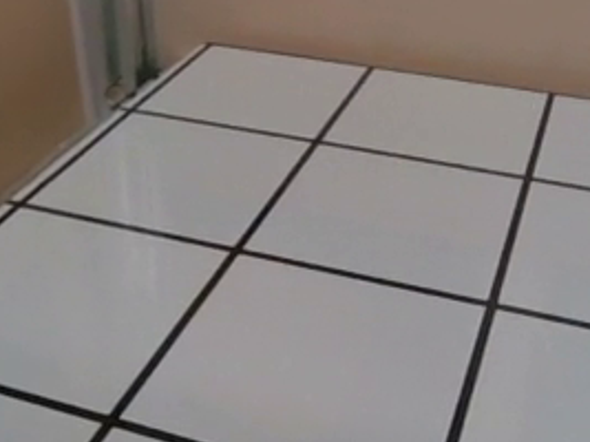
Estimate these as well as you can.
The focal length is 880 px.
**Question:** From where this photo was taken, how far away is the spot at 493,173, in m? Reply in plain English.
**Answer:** Looking through the camera, the spot at 493,173 is about 0.401 m away.

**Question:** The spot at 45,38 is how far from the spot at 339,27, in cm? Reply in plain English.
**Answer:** The spot at 339,27 and the spot at 45,38 sit about 16.3 cm from each other.

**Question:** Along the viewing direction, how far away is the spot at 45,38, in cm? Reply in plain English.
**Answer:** From where the picture was taken, the spot at 45,38 is about 46.0 cm away.

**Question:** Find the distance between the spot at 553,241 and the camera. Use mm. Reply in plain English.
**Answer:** From the lens, the spot at 553,241 is about 353 mm away.

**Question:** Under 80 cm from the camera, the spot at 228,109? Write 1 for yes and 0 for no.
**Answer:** 1

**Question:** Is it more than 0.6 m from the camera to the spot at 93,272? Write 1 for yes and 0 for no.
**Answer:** 0

